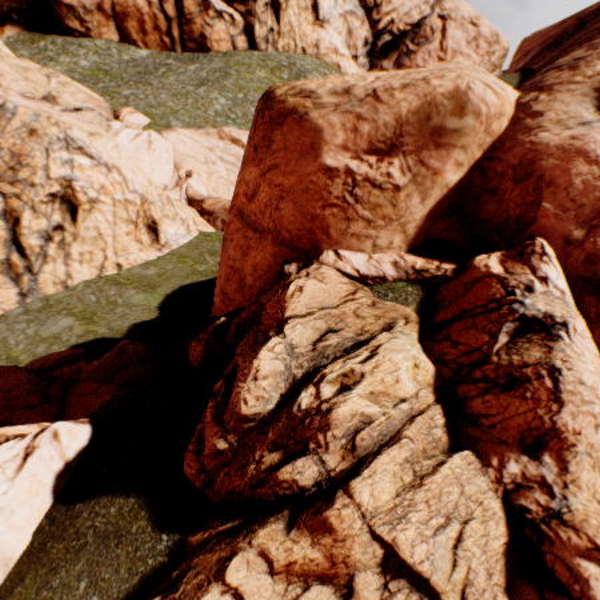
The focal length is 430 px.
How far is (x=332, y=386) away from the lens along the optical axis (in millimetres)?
4926

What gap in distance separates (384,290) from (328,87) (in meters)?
3.24

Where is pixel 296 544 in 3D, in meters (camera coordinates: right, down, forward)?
(-0.05, 2.57, 4.41)

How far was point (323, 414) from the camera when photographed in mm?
4779

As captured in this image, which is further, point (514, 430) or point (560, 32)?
point (560, 32)

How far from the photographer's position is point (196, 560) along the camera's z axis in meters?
4.57

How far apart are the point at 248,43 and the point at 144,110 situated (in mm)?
24282

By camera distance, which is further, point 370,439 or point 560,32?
point 560,32

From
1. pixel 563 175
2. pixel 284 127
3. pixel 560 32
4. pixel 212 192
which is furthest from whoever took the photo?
pixel 212 192

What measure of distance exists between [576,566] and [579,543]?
0.74 feet

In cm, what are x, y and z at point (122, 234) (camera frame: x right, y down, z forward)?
(-838, -308, 1944)

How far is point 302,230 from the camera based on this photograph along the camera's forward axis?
6556mm

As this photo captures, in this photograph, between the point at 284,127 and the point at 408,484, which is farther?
the point at 284,127

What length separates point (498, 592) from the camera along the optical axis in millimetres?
4739

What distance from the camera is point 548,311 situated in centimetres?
536

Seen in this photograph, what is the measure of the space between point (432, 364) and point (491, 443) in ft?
3.72

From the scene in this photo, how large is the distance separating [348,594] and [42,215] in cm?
1750

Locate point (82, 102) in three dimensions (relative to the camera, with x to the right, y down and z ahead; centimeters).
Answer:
(-1631, -1471, 3099)

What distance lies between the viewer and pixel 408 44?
230 ft

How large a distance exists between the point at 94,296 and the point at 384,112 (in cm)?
1514

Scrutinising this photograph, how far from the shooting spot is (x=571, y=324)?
5.28 metres

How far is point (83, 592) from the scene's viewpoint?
4813 mm

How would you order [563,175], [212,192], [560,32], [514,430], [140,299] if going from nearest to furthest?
[514,430] → [563,175] → [560,32] → [140,299] → [212,192]
